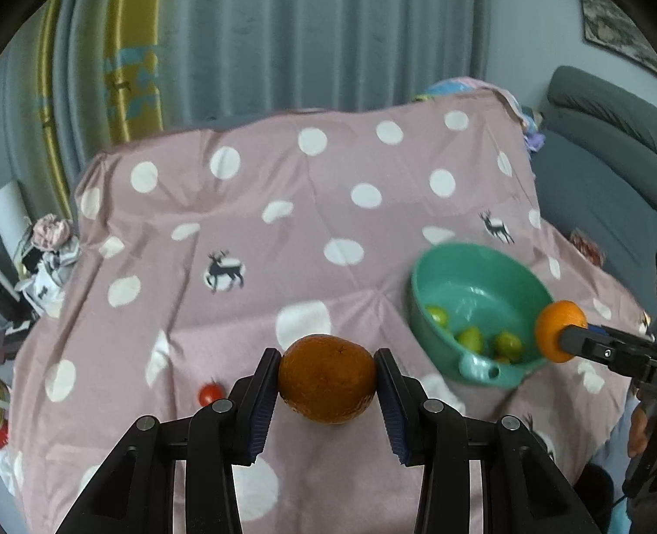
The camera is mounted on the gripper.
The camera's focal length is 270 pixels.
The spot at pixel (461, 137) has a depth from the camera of 57.6 cm.
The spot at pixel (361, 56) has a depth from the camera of 83.1 cm.
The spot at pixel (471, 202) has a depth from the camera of 58.4 cm.
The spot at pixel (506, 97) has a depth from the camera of 50.2 cm.
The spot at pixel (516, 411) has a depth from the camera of 20.9 cm.
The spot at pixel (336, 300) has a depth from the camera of 32.7 cm.
